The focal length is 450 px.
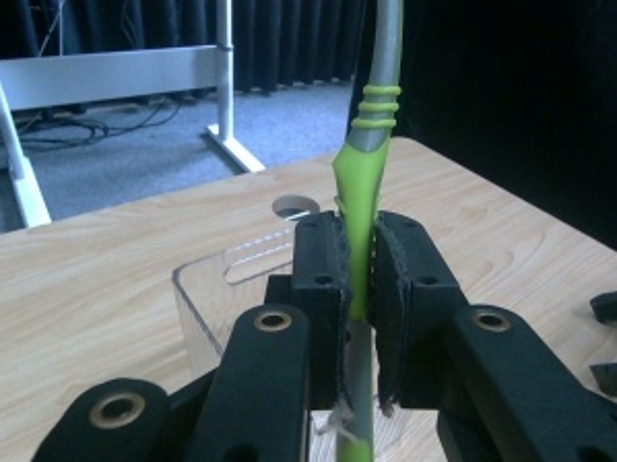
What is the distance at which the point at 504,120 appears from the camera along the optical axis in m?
1.351

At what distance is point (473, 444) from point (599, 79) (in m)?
1.317

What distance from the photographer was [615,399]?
0.987ft

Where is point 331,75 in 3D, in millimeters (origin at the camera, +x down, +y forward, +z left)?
(-886, 2559, -130)

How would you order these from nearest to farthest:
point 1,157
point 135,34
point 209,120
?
point 1,157
point 135,34
point 209,120

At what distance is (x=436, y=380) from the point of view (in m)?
0.080

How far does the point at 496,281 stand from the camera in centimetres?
40.2

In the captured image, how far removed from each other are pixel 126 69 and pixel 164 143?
364 millimetres

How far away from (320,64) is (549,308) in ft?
7.638

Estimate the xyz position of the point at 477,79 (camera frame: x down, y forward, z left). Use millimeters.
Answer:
(-473, 1394, -528)

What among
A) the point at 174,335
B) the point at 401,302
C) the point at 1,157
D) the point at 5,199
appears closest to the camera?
the point at 401,302

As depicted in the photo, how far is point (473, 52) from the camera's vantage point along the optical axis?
54.38 inches

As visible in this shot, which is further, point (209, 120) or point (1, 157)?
point (209, 120)

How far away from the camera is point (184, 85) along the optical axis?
64.15 inches

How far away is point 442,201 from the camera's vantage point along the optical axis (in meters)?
0.506

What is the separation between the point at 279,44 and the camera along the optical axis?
7.514ft

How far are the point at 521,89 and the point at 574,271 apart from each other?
103.0 cm

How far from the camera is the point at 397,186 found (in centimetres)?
52.1

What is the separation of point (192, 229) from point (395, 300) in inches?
14.07

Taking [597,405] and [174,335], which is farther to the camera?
[174,335]

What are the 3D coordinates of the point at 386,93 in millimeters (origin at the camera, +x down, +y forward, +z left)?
(-30, 98, -17)

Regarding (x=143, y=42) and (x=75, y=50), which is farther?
(x=143, y=42)

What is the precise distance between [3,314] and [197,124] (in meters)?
1.762
